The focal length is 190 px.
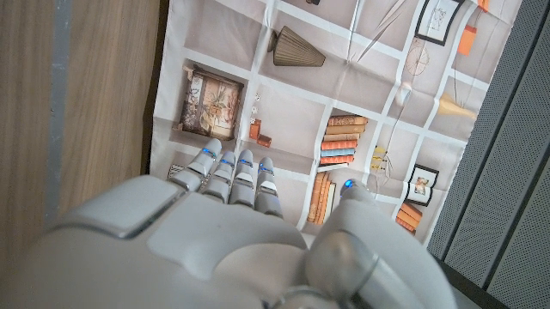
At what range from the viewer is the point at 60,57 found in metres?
0.20

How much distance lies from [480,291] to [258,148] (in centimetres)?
135.7

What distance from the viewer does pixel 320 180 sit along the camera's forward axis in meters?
0.50

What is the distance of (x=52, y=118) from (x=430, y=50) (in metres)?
0.74

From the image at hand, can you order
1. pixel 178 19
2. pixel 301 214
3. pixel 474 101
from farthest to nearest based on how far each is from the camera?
pixel 474 101, pixel 301 214, pixel 178 19

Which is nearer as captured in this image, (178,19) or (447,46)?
(178,19)

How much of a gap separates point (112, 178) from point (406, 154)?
0.70 metres

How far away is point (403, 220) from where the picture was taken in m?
0.58

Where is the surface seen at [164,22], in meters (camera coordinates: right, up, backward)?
(-0.217, 0.257, -0.388)

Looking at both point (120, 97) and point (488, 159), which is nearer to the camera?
point (120, 97)

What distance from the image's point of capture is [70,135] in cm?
23.3

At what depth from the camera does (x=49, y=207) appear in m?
0.23

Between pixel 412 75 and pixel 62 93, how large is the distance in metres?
0.68

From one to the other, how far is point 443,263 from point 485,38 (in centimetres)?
116.6

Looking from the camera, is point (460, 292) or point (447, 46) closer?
point (447, 46)

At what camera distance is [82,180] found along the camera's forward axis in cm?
26.8

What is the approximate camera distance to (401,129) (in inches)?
20.75

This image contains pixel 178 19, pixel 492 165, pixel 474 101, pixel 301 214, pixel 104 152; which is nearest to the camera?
pixel 104 152

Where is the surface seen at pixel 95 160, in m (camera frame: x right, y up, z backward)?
(-0.265, -0.002, -0.287)

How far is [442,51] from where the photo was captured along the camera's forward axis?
0.50 meters

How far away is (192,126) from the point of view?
1.378 feet

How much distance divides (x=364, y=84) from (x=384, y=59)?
7.2cm

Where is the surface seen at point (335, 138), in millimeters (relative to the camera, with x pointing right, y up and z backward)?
(171, 51, -506)
